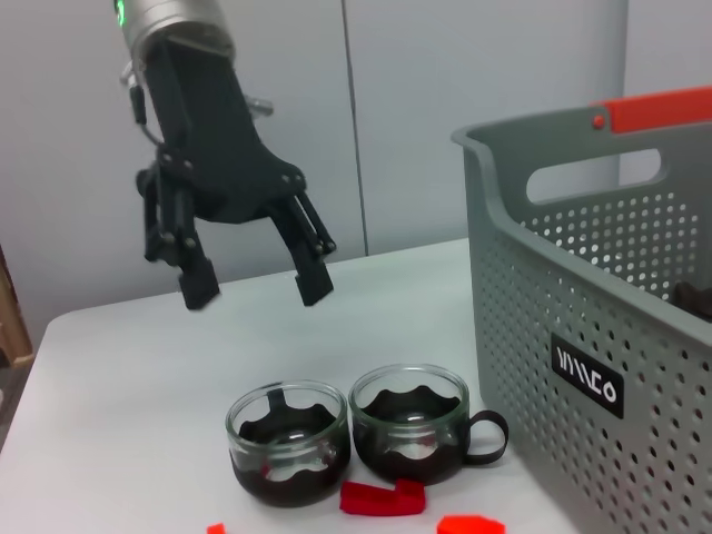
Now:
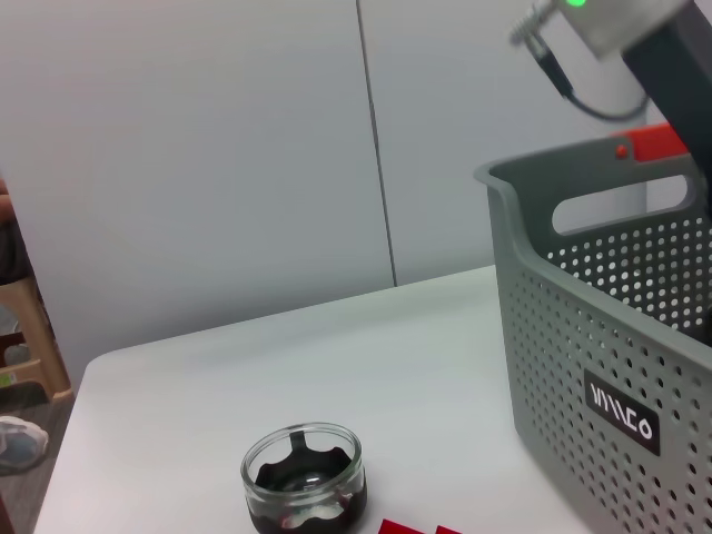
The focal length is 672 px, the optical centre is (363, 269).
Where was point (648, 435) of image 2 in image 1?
[611, 398]
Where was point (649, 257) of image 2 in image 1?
[619, 230]
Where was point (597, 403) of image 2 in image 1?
[563, 367]
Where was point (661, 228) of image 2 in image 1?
[633, 202]
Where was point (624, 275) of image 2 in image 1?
[594, 247]
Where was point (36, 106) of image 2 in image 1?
[0, 53]
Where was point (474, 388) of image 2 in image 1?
[441, 357]
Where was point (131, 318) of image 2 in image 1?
[95, 278]
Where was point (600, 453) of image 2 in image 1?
[563, 418]
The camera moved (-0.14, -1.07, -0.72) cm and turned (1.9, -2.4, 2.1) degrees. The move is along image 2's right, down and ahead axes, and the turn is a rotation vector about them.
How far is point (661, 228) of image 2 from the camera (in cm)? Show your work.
Same point in image 1: (633, 202)
Lens distortion: small
Corrected for the turn = (633, 202) rotated by (-1.9, 2.4, -2.1) degrees = (663, 213)
Shift in y = 213 - 228 = -15 px
Pixels from centre = 213 - 269 = -56 px
Depth = (focal length · move down - pixels from centre · move ahead) / shift = (672 · (-1.07) - (-56) · (-0.72)) / (-15) = (-719.04 - 40.32) / (-15) = -759.36 / (-15) = 50.6 cm
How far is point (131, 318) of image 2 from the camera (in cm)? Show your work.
Same point in image 1: (95, 278)
Lens distortion: small
Corrected for the turn = (95, 278) rotated by (-1.9, 2.4, -2.1) degrees = (128, 309)
Shift in y = 309 - 318 = -9 px, too small to triangulate
Depth by eye ≈ 77.2 cm
